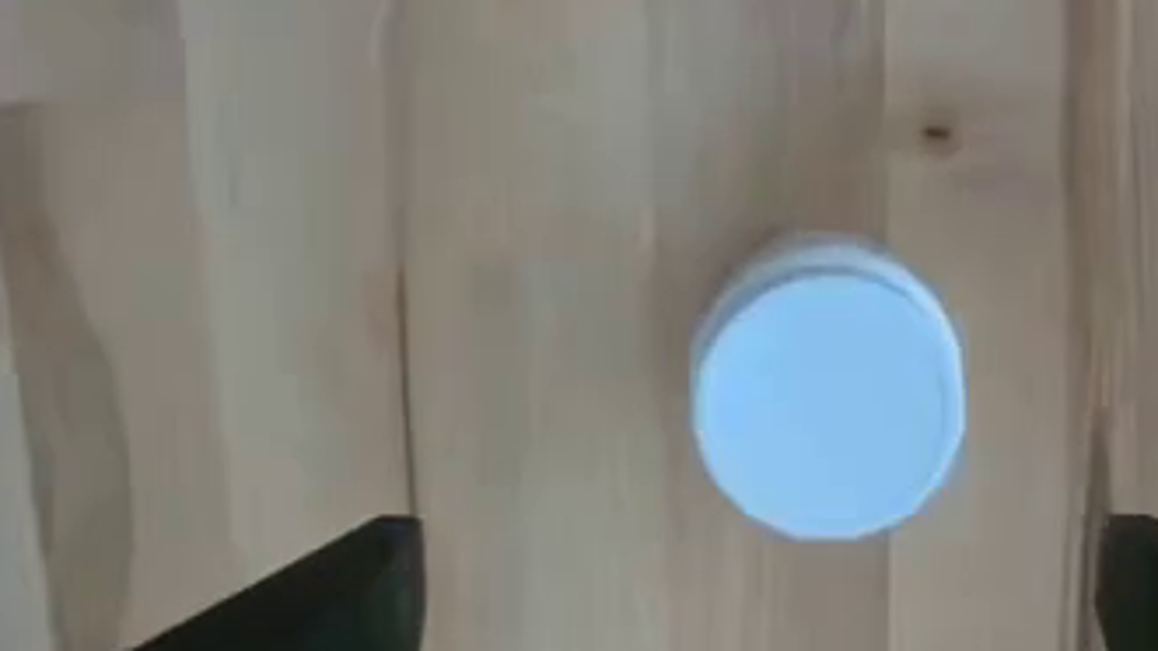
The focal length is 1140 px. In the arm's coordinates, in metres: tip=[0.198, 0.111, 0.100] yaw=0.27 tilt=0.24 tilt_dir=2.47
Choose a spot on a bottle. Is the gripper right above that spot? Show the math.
Bottle: pixel (827, 390)
Going straight down, the gripper lands at: (808, 483)
Gap right in the picture ≈ 0.003 m
Gap up in the picture ≈ 0.013 m
Picture right, in the arm's axes = (cos(yaw), sin(yaw)) = (cos(0.27), sin(0.27)) = (0.964, 0.267)
Picture up, in the arm's axes = (-sin(yaw), cos(yaw)) = (-0.267, 0.964)
Move = gap right × picture right + gap up × picture up = 0.003 × (0.964, 0.267) + 0.013 × (-0.267, 0.964) = (-0.001, 0.013) m
New position = tip + move = (0.198, 0.111) + (-0.001, 0.013) = (0.197, 0.124) m
Length of the move = √((-0.001)² + 0.013²) = 0.013 m
Lined up (within 0.02 m)? 0.013 < 0.02, so yes
